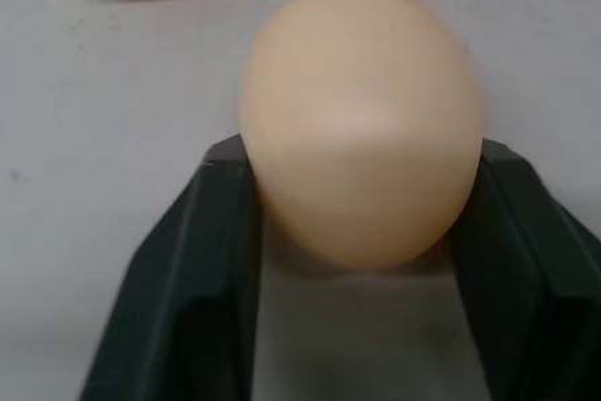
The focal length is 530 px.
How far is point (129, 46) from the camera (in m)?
0.12
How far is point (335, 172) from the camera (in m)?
0.07
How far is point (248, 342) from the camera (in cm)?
7.1
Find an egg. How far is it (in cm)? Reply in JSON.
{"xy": [362, 108], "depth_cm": 7.1}
